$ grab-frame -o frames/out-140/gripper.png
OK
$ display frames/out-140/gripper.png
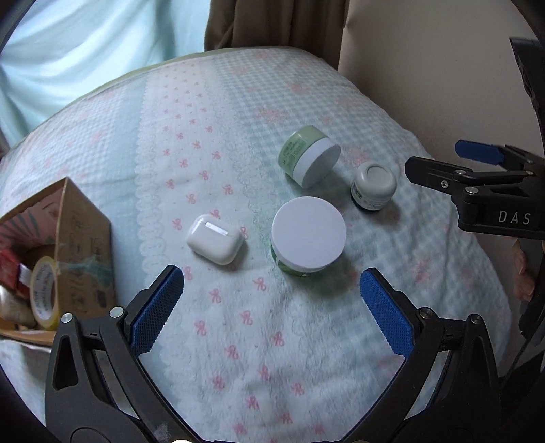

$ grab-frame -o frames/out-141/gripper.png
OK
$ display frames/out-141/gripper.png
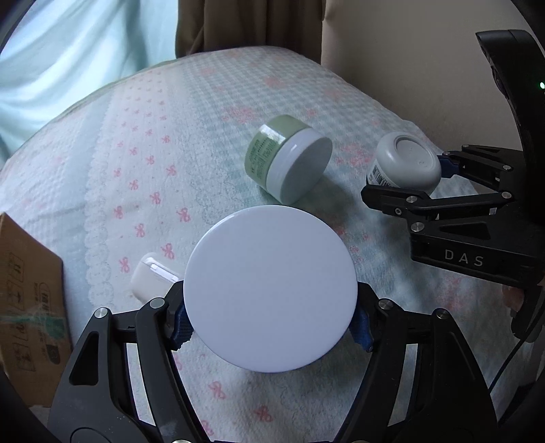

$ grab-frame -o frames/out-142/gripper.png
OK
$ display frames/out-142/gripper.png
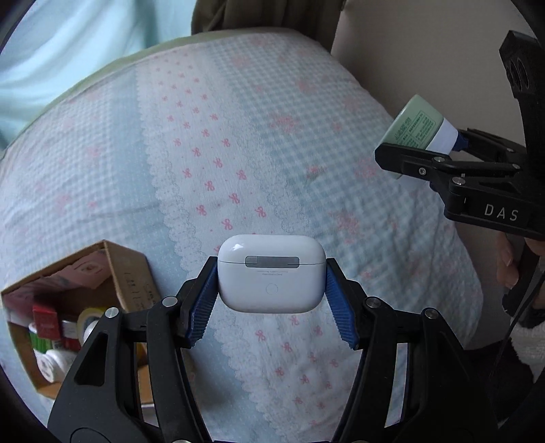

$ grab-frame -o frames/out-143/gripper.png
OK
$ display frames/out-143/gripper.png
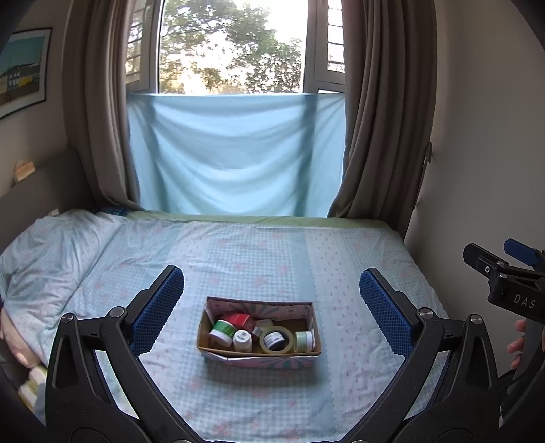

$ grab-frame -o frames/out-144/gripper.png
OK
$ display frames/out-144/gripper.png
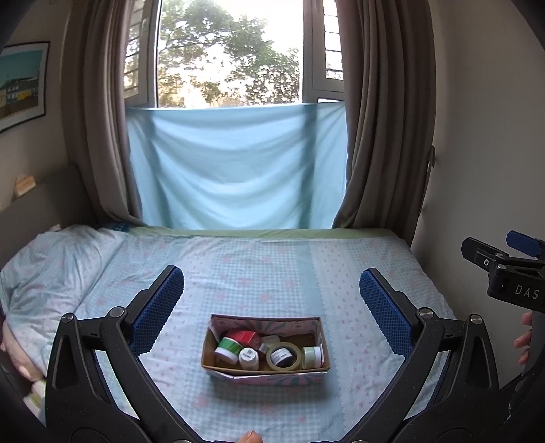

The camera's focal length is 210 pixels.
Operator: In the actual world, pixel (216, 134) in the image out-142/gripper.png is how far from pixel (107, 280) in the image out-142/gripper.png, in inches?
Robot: Going straight from pixel (216, 134) in the image out-142/gripper.png to pixel (107, 280) in the image out-142/gripper.png covers 11 inches.
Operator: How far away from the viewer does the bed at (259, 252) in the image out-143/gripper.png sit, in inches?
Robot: Seen from the camera, the bed at (259, 252) in the image out-143/gripper.png lies at a depth of 34 inches.
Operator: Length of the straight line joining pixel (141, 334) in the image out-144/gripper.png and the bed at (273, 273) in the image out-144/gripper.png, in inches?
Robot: Going straight from pixel (141, 334) in the image out-144/gripper.png to the bed at (273, 273) in the image out-144/gripper.png covers 30 inches.
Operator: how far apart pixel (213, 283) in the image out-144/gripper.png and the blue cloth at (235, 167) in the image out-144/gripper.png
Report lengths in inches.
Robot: From pixel (213, 283) in the image out-144/gripper.png to the blue cloth at (235, 167) in the image out-144/gripper.png it is 25 inches.
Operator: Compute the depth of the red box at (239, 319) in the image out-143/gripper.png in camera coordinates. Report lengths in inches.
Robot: The red box at (239, 319) in the image out-143/gripper.png sits 21 inches from the camera.
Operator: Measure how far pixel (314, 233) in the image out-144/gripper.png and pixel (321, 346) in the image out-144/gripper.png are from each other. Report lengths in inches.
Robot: A straight line from pixel (314, 233) in the image out-144/gripper.png to pixel (321, 346) in the image out-144/gripper.png would be 25 inches long.
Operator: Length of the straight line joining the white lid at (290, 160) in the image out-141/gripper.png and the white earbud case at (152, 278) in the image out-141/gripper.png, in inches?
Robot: The 3D distance between the white lid at (290, 160) in the image out-141/gripper.png and the white earbud case at (152, 278) in the image out-141/gripper.png comes to 5 inches.
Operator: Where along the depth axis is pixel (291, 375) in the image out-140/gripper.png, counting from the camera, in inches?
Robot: The distance between the lens and pixel (291, 375) in the image out-140/gripper.png is 6 inches.
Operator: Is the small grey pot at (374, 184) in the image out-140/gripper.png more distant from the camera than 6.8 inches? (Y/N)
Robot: Y
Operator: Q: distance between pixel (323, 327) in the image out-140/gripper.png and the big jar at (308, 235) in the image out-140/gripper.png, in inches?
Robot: The distance separating pixel (323, 327) in the image out-140/gripper.png and the big jar at (308, 235) in the image out-140/gripper.png is roughly 4 inches.
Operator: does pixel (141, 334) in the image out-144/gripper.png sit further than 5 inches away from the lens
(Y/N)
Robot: N
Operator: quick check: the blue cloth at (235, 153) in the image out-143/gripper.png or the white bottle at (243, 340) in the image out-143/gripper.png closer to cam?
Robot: Between the blue cloth at (235, 153) in the image out-143/gripper.png and the white bottle at (243, 340) in the image out-143/gripper.png, the lens is nearest to the white bottle.
